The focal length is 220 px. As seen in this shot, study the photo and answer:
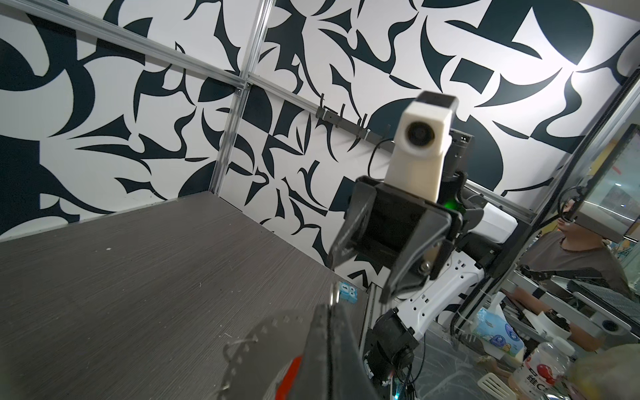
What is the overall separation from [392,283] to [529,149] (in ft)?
2.401

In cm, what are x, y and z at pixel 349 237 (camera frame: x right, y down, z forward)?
(1.7, 3.4, 17.8)

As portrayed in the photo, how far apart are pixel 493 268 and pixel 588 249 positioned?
1.131 m

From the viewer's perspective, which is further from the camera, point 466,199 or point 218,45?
point 218,45

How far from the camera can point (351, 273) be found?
0.837 m

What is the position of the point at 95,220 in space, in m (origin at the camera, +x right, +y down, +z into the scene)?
(-0.577, 0.069, 0.552)

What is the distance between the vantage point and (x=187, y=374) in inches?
14.62

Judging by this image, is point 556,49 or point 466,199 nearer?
point 466,199

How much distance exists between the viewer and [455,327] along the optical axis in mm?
736

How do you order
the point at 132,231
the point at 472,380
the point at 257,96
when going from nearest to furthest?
the point at 132,231, the point at 472,380, the point at 257,96

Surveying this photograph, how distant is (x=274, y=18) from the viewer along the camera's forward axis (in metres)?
0.773

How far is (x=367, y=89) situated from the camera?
0.721 m

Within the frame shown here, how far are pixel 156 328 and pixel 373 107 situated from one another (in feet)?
2.432

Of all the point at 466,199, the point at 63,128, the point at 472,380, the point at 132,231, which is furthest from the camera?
the point at 472,380

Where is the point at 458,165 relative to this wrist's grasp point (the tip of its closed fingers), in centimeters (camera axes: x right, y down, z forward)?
(14.7, -7.8, 15.7)

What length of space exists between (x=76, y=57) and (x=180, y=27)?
0.229m

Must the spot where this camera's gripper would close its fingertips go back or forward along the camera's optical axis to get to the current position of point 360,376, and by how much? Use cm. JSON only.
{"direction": "back", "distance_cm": 3.5}

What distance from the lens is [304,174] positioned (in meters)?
0.834

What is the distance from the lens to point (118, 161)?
57.7 centimetres

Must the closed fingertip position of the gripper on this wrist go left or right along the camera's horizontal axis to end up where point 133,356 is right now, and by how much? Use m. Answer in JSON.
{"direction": "left", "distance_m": 0.315}

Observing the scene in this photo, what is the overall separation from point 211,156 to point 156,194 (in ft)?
0.730

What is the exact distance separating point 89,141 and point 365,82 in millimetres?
730

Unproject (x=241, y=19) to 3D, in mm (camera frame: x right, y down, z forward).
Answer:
(-280, -515, 718)

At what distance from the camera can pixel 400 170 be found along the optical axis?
209 millimetres

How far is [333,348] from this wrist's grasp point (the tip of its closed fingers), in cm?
2.6

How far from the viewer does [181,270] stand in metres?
0.535
